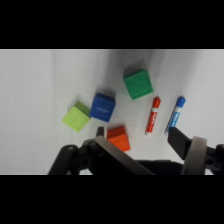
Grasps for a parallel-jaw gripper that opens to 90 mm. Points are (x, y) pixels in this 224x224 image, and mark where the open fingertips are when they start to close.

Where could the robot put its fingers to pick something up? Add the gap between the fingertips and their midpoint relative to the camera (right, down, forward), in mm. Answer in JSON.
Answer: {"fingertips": [[145, 116], [157, 118]], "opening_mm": 39, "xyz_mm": [122, 12, 374]}

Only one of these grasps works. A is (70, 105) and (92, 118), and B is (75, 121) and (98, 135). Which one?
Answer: A

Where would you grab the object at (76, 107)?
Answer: [[74, 101], [91, 120]]

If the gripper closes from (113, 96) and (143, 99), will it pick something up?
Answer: No

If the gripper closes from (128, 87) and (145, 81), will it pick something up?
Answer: No

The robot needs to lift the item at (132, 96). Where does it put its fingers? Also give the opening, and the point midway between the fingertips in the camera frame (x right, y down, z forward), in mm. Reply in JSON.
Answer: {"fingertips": [[122, 90], [151, 78]], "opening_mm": 80, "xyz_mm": [64, -78, 320]}

